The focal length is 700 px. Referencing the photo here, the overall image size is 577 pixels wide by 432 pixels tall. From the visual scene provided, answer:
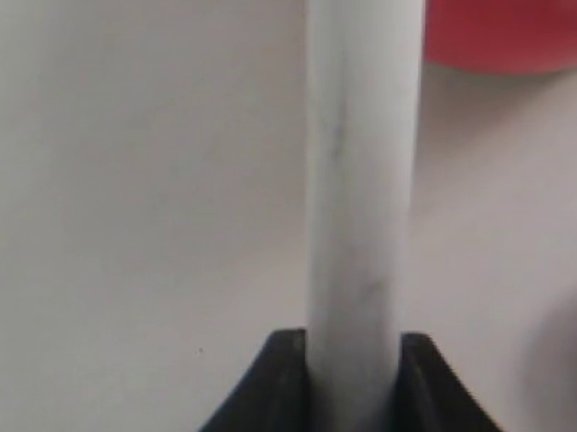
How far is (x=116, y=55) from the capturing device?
0.258 meters

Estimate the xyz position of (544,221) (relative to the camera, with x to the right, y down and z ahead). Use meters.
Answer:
(0.078, 0.002, 0.210)

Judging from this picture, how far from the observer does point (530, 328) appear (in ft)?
0.685

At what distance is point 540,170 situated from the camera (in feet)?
0.694

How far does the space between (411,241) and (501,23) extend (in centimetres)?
8.2

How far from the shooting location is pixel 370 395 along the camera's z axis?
92mm

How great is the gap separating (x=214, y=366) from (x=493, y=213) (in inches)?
4.08

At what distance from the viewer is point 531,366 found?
20.8 cm

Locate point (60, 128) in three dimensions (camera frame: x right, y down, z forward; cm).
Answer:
(-8.1, -3.2, 26.2)

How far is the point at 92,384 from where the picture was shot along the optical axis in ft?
0.818

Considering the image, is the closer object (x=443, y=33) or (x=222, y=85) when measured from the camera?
(x=443, y=33)

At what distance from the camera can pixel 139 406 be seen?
0.243 meters

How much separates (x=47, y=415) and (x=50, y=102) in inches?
4.33

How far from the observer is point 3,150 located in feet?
0.879

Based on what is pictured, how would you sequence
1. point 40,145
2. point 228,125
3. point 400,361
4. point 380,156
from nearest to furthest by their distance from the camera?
point 380,156 < point 400,361 < point 228,125 < point 40,145

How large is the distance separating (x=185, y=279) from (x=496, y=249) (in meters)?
0.103

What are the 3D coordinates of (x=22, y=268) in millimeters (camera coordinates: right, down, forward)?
(-94, 18, 261)

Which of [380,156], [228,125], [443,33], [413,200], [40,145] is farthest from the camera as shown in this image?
[40,145]

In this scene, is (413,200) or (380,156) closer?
(380,156)

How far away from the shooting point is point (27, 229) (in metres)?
0.262

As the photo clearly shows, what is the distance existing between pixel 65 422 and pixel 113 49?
0.131m

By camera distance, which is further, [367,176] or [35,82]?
[35,82]

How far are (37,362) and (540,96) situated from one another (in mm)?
191
